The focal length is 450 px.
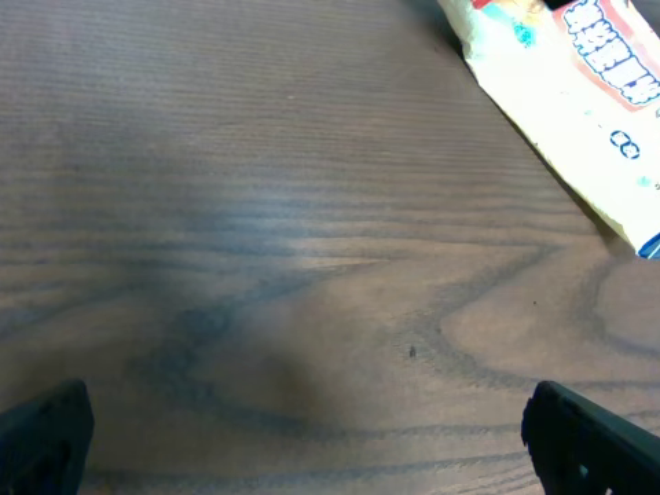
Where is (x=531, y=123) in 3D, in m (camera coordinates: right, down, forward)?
(0.122, -0.076, 0.277)

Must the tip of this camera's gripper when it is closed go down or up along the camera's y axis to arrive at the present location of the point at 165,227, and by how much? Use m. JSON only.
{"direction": "up", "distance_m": 0.042}

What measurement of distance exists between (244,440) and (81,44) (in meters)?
0.191

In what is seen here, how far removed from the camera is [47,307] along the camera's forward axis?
0.153m

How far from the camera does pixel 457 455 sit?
0.183 meters

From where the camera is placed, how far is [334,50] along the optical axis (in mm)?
258

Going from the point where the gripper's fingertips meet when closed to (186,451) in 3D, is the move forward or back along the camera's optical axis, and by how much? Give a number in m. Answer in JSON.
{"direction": "forward", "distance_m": 0.055}

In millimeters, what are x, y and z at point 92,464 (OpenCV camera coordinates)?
(-77, 70, 139)

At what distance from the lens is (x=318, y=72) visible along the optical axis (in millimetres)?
246

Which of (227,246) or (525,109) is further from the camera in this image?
(525,109)

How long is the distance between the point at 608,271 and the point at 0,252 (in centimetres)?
29.3

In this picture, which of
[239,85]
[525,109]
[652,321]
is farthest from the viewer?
[525,109]

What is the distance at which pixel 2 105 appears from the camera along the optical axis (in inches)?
6.97

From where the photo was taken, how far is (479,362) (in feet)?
0.670

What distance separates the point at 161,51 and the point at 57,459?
0.195 metres

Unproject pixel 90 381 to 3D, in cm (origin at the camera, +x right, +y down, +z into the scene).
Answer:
(-8.3, 4.6, 14.8)

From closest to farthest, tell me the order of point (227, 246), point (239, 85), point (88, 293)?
point (88, 293) < point (227, 246) < point (239, 85)

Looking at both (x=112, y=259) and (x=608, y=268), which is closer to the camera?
(x=112, y=259)

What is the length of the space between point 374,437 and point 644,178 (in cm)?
21.1

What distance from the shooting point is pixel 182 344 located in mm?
163

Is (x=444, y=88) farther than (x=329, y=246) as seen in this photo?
Yes

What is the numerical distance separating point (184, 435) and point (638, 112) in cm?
28.8

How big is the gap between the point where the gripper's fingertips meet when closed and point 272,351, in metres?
0.081

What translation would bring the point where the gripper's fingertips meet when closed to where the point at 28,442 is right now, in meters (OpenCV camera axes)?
(-0.045, -0.001, -0.023)

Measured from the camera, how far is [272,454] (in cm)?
15.9

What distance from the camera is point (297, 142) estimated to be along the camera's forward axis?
0.725 ft

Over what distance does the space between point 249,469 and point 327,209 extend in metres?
0.114
